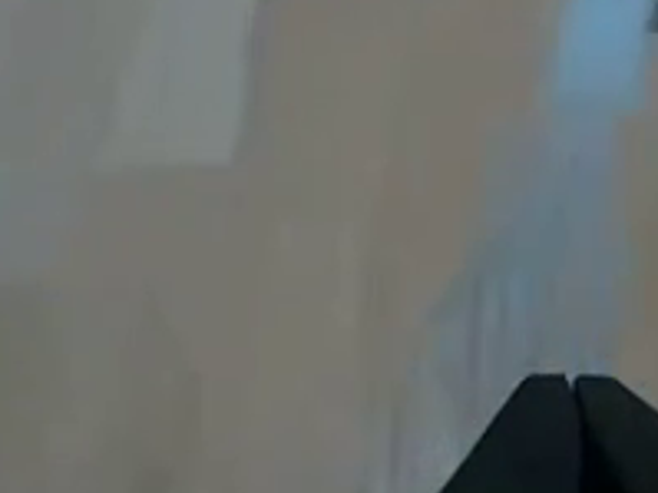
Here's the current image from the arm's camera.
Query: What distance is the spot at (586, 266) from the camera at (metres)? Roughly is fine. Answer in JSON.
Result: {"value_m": 0.26}
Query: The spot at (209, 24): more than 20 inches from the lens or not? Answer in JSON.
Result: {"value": false}
